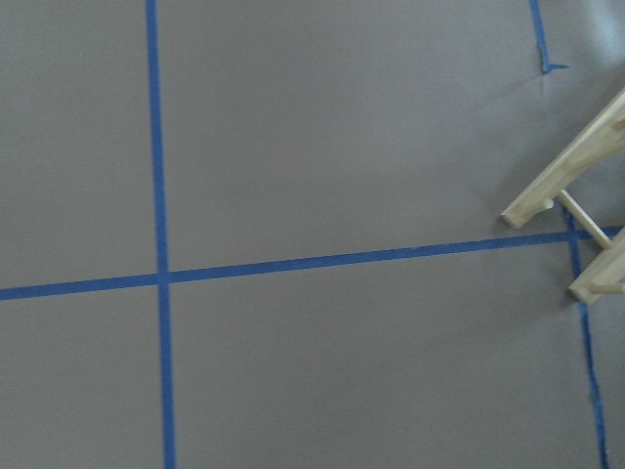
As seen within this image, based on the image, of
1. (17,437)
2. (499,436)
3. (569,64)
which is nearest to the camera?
(17,437)

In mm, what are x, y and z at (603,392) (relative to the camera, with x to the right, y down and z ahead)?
(286, 153, 445)

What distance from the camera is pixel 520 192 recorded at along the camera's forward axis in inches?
18.26

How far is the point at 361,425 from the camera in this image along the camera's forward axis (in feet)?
1.367

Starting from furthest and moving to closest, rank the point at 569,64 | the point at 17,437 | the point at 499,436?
the point at 569,64 → the point at 499,436 → the point at 17,437

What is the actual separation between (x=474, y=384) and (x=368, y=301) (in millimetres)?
128

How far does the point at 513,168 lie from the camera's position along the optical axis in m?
0.467

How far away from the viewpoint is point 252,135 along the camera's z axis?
1.450 feet

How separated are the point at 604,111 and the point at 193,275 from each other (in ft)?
1.394

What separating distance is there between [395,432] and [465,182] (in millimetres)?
252

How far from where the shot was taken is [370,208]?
445 millimetres

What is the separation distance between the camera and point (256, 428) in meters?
0.406

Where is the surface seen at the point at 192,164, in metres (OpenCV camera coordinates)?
(-0.114, -0.069, 0.431)

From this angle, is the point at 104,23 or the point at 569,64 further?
the point at 569,64

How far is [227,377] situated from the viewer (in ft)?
1.342

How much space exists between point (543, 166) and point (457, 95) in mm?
116

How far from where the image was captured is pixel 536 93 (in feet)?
1.581

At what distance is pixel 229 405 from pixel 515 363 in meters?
0.274

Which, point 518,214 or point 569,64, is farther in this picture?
point 569,64

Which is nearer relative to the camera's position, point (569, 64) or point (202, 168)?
point (202, 168)

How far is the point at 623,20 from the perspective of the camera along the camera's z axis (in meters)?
0.505

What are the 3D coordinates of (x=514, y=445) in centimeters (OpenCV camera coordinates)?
(19.1, 19.7, 43.0)

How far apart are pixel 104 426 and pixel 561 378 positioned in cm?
42.7
